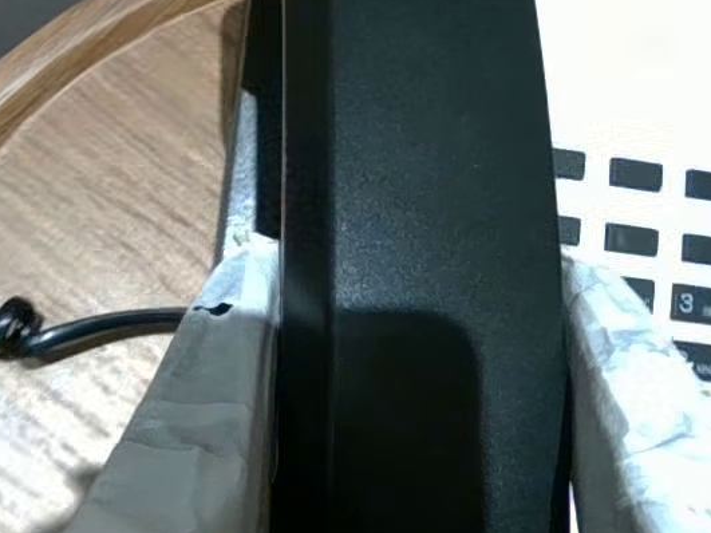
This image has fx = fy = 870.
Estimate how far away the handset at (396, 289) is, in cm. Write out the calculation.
Actual size ≈ 3.1 cm
Edge pixels: (282, 298), (560, 277)
Apparent size = √((560 − 282)² + (298 − 277)²) = 279 px
Depth = focal length × actual size ÷ apparent size = 870 × 3.1 ÷ 279 = 9.7 cm
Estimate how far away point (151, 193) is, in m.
0.27
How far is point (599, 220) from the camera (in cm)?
22.6
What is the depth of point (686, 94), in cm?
23.3
